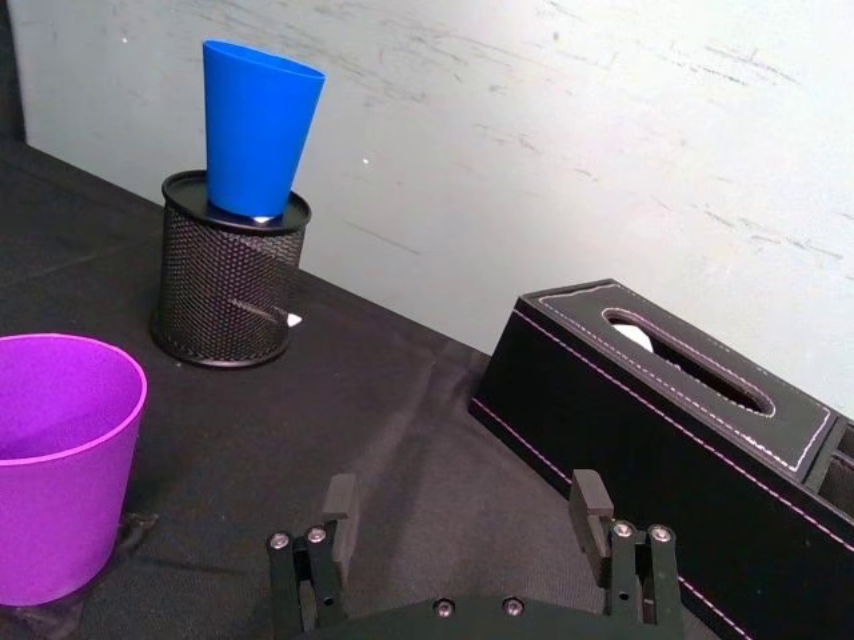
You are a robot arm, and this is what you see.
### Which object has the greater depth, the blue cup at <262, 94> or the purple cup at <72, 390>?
I think the blue cup.

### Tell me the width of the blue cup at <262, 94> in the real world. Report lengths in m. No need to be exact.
I'd put it at 0.05 m.

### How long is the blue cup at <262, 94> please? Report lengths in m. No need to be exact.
I make the blue cup at <262, 94> about 0.09 m.

